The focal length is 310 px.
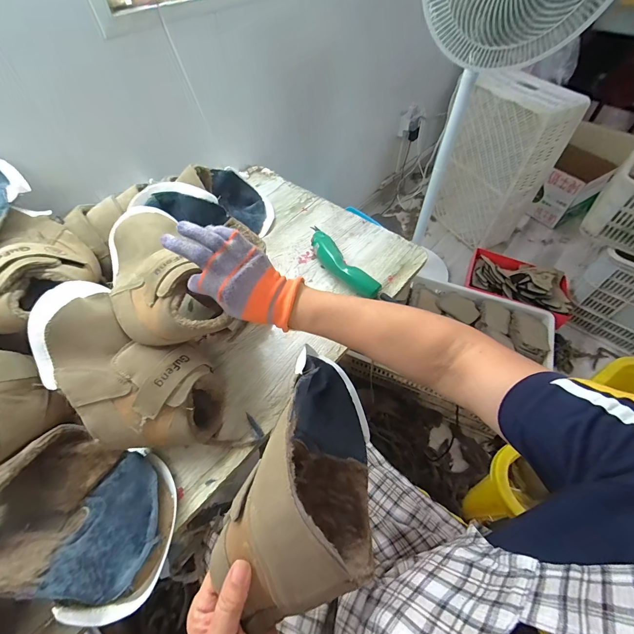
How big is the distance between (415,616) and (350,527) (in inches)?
4.54

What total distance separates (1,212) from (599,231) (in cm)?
149.5

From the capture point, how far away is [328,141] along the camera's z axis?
1353 millimetres

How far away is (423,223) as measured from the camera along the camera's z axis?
1181 mm

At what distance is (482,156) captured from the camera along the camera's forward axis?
1303 millimetres

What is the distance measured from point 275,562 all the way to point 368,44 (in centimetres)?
148.4

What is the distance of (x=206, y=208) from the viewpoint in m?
0.592

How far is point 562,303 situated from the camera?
1029 mm

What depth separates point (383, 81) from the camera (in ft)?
4.198

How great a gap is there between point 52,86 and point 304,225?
1.772ft

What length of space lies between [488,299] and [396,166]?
39.65 inches

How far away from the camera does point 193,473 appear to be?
17.79 inches

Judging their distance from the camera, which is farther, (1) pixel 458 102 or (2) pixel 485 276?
(2) pixel 485 276

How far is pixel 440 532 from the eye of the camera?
43.2 centimetres

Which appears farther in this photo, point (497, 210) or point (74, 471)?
point (497, 210)

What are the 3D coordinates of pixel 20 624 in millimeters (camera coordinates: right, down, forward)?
(-328, 341, 347)

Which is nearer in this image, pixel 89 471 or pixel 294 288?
pixel 294 288

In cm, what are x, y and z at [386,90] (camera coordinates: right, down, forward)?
(29.2, -96.0, 132.6)

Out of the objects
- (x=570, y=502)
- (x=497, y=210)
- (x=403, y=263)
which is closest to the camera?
(x=570, y=502)

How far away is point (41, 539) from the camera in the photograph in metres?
0.368

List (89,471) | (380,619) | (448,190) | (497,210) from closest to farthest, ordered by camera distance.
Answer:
(380,619)
(89,471)
(497,210)
(448,190)

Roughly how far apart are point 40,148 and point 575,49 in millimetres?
2043

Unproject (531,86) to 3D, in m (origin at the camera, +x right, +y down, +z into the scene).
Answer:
(0.822, -0.884, 1.197)
